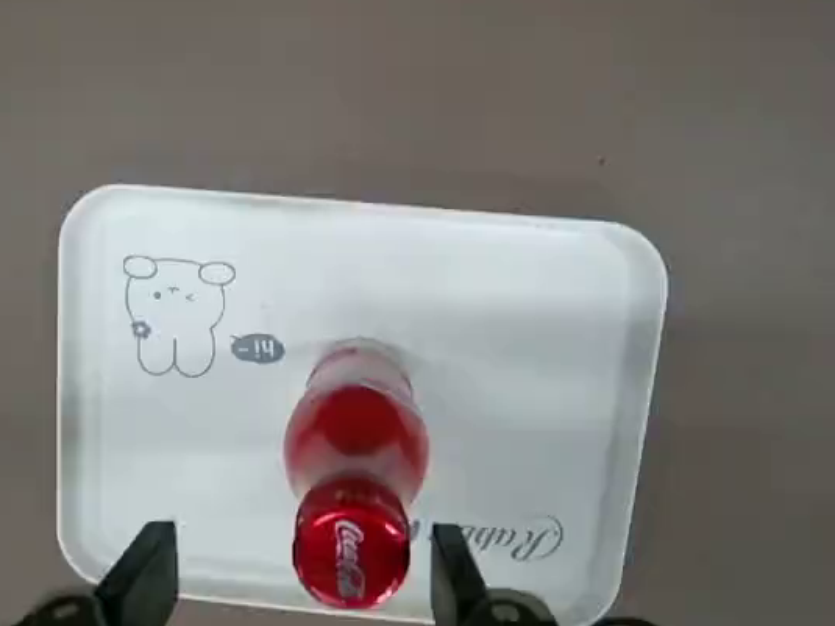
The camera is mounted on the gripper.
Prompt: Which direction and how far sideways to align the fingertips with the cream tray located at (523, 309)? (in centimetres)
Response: Right by 10.1 centimetres

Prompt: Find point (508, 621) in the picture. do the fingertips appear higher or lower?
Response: Higher

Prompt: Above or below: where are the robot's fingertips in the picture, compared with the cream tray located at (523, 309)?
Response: Below

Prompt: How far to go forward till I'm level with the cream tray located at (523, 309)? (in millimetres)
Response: 164 millimetres

